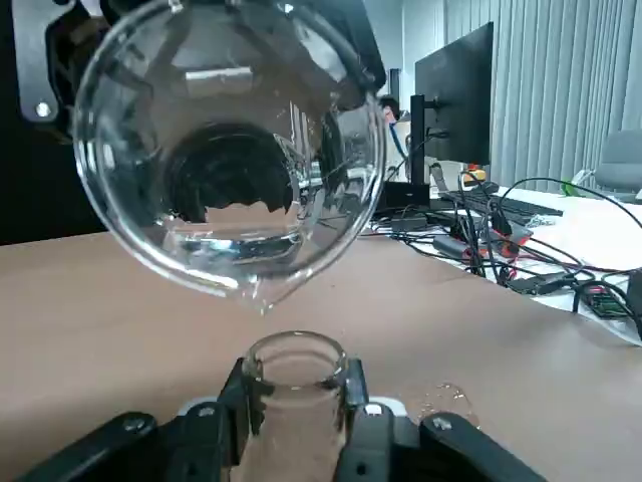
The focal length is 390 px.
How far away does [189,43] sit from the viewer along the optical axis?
17.9 cm

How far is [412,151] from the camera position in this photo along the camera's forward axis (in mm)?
1194

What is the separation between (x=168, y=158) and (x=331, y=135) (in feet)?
0.258

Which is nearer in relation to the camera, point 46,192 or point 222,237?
point 222,237

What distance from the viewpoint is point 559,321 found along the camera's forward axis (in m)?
0.452

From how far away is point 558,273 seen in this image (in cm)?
57.4

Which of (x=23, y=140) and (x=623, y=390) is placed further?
(x=23, y=140)

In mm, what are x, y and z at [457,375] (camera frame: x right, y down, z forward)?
(130, 127, 370)

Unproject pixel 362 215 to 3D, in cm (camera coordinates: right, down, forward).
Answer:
(1.9, -1.3, 18.8)

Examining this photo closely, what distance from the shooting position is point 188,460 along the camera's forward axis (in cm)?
8.1

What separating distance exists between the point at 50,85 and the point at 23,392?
14.40 inches

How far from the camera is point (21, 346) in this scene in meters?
0.493

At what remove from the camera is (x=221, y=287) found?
7.03 inches

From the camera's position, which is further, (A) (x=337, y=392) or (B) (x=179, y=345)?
(B) (x=179, y=345)

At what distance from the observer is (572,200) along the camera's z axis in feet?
3.462

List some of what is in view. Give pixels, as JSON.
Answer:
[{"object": "beaker", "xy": [233, 151]}]

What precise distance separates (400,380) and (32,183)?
45.85 inches

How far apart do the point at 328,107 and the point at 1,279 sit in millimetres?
899
